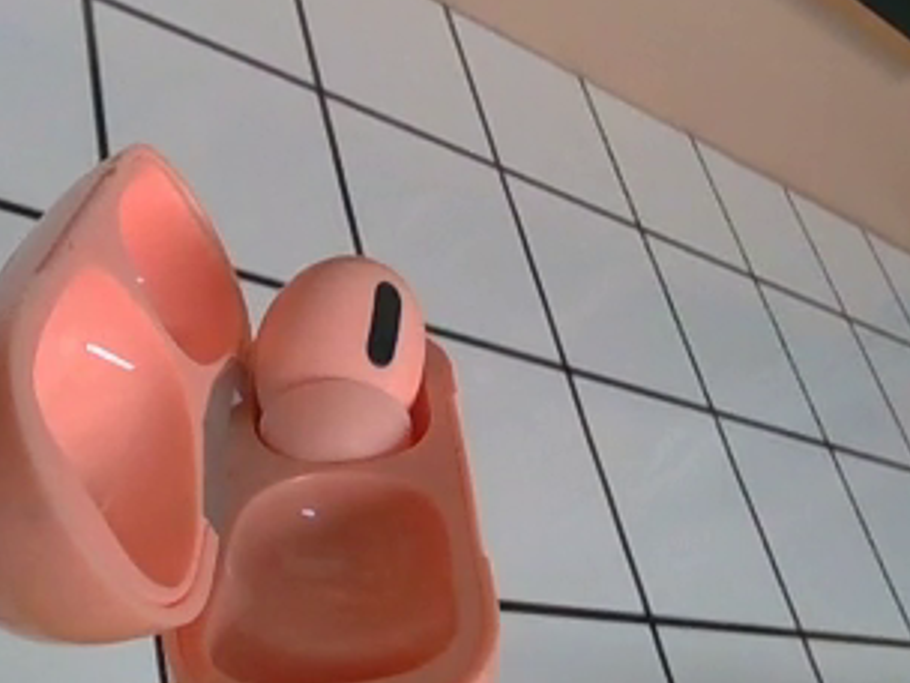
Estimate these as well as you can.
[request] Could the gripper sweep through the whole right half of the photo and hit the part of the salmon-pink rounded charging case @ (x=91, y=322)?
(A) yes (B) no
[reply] B
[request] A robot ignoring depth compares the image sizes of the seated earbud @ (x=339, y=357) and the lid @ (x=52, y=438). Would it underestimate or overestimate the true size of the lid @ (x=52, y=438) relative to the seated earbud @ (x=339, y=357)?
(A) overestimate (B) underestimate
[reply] A
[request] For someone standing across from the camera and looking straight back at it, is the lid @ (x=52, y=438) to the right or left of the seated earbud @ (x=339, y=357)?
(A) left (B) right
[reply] B
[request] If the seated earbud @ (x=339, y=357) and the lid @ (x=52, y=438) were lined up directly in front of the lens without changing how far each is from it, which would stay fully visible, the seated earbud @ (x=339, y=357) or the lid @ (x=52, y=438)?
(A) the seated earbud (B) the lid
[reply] B
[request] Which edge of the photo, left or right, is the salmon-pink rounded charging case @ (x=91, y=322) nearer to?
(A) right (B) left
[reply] B
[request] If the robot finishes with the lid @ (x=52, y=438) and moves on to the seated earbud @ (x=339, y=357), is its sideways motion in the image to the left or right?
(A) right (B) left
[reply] A
